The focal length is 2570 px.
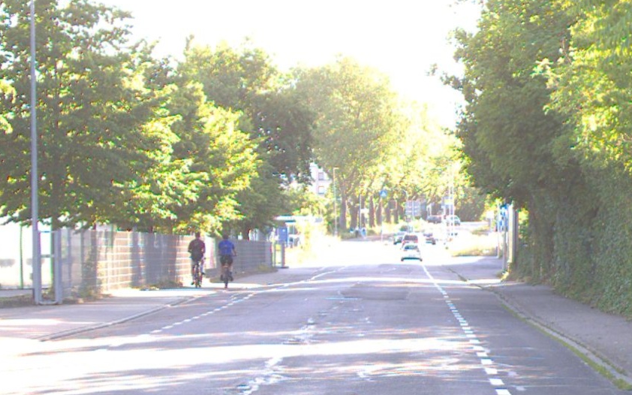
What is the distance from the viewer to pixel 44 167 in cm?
6325

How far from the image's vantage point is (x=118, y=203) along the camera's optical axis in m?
69.7

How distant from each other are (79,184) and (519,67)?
13.0 m

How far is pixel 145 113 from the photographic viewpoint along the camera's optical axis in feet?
210

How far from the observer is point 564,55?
4904 cm

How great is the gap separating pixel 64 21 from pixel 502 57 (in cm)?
1258

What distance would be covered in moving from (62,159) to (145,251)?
10907 mm

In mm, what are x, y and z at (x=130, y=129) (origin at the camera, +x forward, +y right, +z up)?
(63290, -4511, 1648)

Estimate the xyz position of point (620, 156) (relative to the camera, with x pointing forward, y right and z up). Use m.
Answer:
(52.79, 6.26, 0.84)

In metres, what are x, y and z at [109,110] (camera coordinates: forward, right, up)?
(62.66, -4.97, 2.08)

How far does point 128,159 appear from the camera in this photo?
63.4 metres

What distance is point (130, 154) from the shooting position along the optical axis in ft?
212

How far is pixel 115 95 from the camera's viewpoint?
2482 inches

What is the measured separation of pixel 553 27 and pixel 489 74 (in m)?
4.28

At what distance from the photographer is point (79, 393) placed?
2330cm

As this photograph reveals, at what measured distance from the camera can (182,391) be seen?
2317 cm
